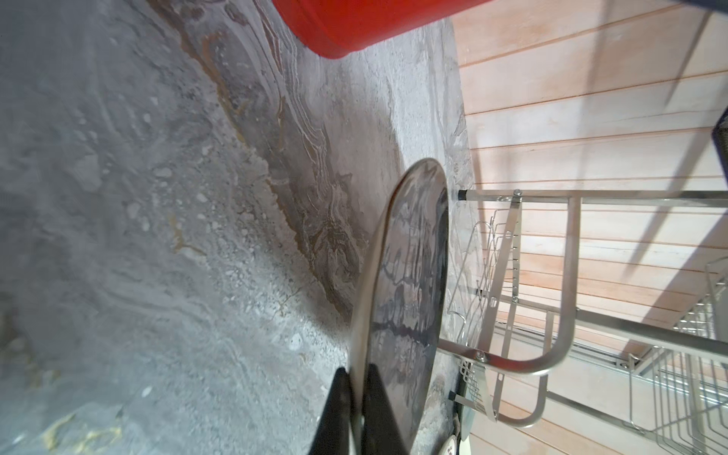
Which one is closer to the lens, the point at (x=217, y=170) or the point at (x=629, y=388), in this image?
the point at (x=217, y=170)
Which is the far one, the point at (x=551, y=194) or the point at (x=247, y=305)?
The more distant is the point at (x=551, y=194).
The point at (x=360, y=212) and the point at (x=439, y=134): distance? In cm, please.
That's roughly 18.3 cm.
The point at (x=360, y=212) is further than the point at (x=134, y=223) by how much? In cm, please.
Around 11.0 cm deeper.
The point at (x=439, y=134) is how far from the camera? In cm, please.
31.9 cm, roughly.
